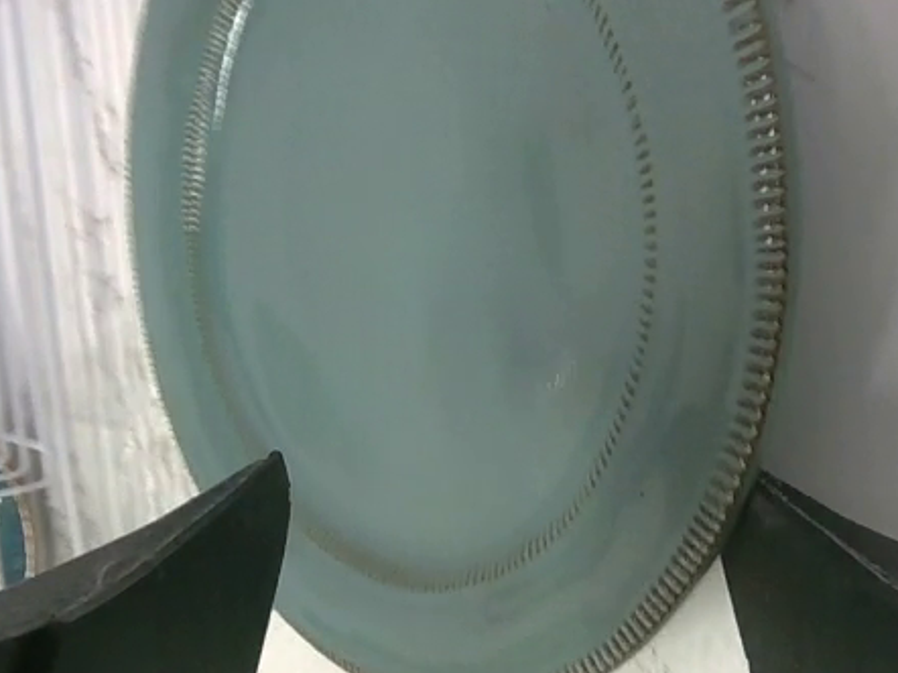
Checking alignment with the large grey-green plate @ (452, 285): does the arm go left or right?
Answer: Left
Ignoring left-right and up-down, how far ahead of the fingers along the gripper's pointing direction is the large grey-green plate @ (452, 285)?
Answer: 57 mm
